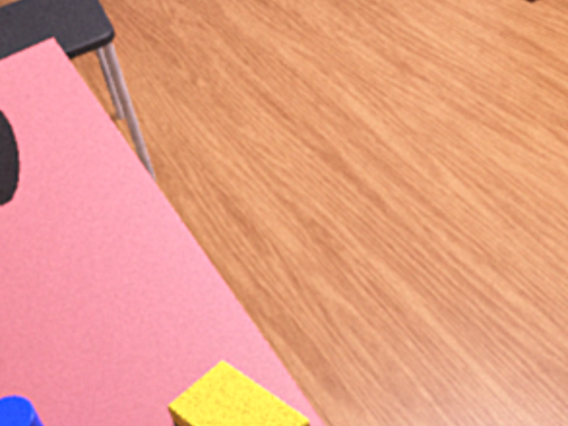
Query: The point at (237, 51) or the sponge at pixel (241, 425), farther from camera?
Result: The point at (237, 51).
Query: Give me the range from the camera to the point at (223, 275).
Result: 2.01 m.
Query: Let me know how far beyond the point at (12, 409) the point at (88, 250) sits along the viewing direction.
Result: 0.26 m.
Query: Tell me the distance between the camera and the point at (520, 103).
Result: 2.33 m.
